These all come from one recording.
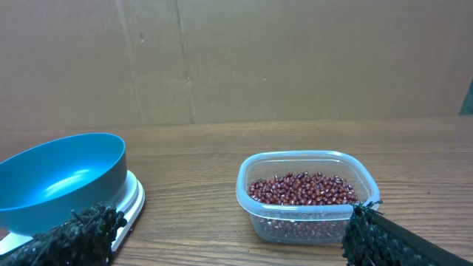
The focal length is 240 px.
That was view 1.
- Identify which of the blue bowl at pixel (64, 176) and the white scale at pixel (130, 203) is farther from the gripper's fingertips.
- the blue bowl
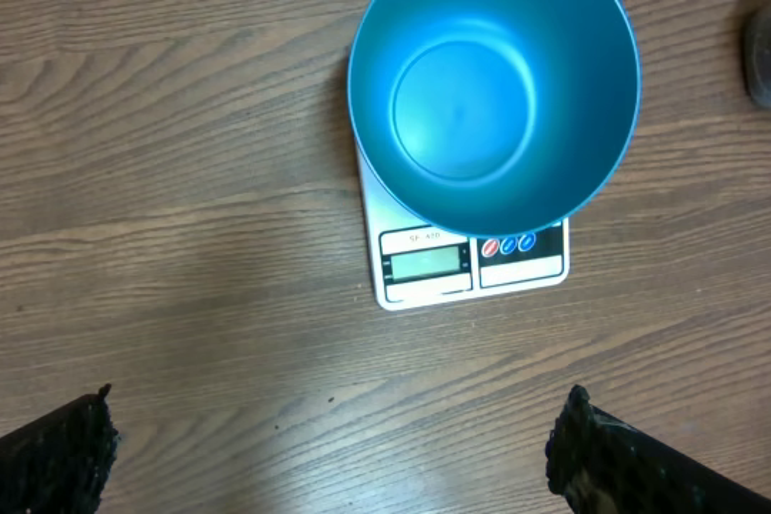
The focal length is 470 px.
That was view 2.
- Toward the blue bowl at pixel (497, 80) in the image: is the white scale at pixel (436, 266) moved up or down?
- up
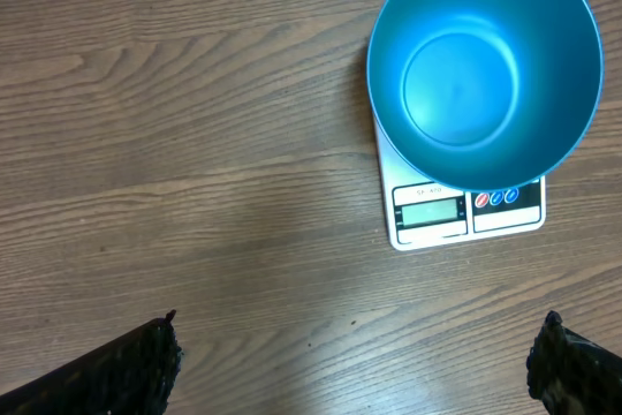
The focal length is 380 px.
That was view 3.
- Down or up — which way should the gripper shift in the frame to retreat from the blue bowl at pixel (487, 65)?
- down
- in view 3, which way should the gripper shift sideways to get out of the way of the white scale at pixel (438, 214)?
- left
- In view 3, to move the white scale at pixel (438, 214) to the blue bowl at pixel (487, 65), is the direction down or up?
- up
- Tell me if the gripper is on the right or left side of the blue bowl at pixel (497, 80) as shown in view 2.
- left
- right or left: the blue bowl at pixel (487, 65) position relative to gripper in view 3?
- right
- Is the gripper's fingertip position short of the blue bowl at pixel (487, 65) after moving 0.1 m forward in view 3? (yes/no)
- yes
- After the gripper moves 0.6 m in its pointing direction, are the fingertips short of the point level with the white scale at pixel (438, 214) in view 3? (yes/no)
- no
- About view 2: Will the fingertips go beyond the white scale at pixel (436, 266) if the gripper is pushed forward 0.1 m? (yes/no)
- no
